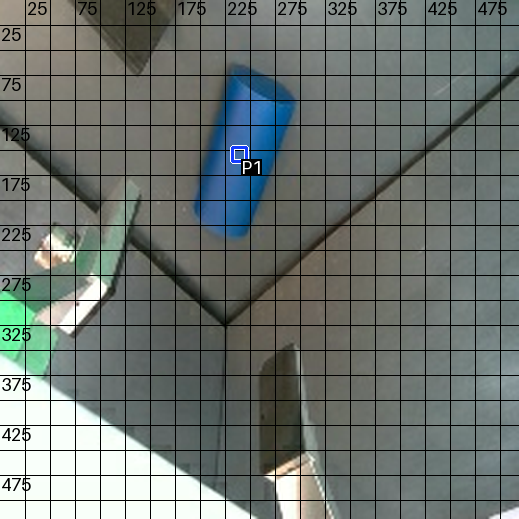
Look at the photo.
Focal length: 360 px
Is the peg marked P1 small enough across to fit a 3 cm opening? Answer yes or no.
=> No.
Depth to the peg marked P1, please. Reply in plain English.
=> Somewhere near 27.9 cm.
